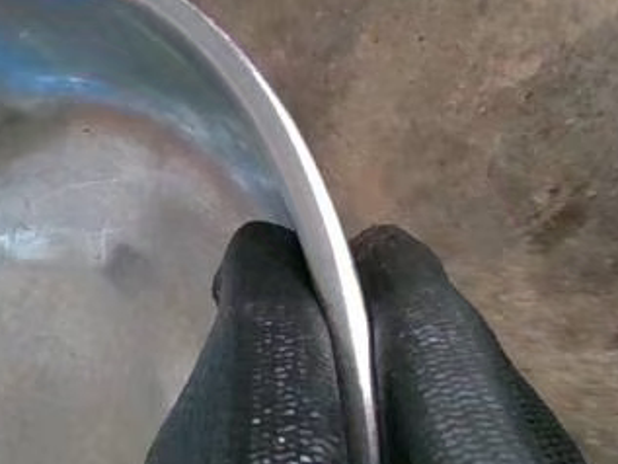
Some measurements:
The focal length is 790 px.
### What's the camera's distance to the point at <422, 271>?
approx. 8.0 cm

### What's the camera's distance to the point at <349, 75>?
approx. 15.0 cm

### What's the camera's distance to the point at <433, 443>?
approx. 6.4 cm

